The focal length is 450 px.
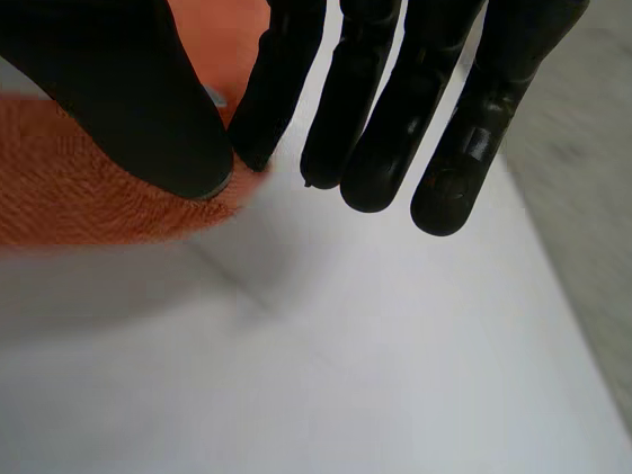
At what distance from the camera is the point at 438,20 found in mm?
115

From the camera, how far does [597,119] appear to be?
1.695 ft

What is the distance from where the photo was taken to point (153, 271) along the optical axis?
155 mm

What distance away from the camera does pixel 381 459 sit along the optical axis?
0.675 ft

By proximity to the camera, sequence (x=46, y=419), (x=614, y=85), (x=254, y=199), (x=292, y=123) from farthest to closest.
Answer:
(x=614, y=85)
(x=292, y=123)
(x=254, y=199)
(x=46, y=419)

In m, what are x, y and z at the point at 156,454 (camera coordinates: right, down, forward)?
(-0.049, 0.066, 0.135)

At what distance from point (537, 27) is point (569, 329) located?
51.7 centimetres

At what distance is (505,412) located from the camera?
1.031ft

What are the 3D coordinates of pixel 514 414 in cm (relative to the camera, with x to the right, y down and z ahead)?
(14.2, 12.7, 32.3)

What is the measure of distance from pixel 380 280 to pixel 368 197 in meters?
0.138

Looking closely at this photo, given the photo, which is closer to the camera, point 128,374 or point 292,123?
point 128,374

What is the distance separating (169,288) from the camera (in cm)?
15.7

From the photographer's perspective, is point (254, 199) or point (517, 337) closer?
point (254, 199)

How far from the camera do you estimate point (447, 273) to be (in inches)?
12.83

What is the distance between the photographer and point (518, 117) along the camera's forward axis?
567 millimetres

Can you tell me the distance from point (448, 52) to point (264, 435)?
5.64 inches

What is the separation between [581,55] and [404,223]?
38.5cm

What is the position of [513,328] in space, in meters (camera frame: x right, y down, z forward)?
(0.168, 0.078, 0.384)

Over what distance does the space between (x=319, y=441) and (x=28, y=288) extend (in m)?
0.123

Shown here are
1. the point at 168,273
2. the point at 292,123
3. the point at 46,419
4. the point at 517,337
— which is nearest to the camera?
the point at 46,419

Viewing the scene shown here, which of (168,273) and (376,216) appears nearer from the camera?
(168,273)

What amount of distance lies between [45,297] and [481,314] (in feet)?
0.994

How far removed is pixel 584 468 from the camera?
0.387m
